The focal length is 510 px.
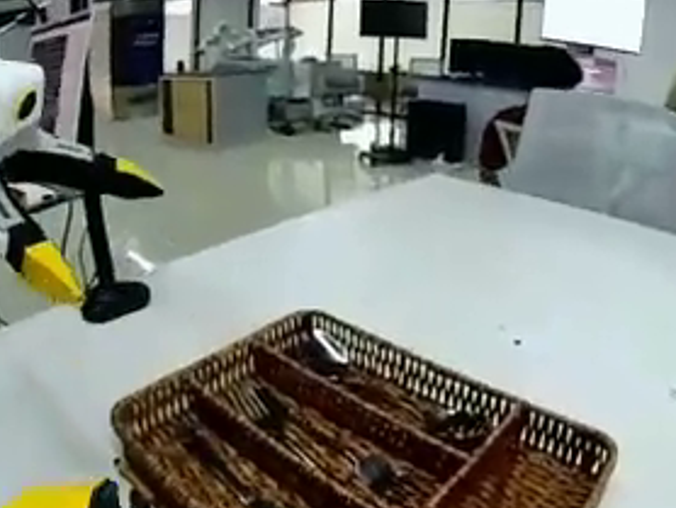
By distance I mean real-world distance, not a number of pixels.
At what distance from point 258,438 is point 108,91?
21.236ft

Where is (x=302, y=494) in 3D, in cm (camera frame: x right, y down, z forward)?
(-3.1, 18.3, 36.4)

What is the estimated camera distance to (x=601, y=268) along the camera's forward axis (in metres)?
0.770

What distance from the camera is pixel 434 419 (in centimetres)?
44.3

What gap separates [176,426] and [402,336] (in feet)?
0.934

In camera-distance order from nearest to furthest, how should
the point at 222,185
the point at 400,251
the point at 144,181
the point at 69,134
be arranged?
the point at 144,181 < the point at 69,134 < the point at 400,251 < the point at 222,185

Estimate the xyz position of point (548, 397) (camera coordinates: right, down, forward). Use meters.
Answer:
(0.215, 0.149, 0.486)

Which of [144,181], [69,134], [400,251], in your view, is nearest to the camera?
[144,181]

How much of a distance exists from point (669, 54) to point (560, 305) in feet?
15.171

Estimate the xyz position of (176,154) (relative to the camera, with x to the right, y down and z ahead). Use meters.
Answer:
(-1.660, -1.014, 5.019)

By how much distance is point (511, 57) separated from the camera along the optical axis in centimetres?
431.8

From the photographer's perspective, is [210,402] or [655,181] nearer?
[210,402]

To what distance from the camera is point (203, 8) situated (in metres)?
6.005

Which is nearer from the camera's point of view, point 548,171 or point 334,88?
point 548,171

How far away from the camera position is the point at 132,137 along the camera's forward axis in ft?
18.732

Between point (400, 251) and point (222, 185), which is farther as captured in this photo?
point (222, 185)

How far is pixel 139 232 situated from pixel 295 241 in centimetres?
263.9

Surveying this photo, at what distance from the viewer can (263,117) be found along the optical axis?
5456mm

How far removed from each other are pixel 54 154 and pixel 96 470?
0.268m

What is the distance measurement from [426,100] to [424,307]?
164.25 inches

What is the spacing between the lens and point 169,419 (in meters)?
0.446

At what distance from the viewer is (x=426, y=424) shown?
17.46 inches

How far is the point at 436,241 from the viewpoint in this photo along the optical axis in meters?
0.867
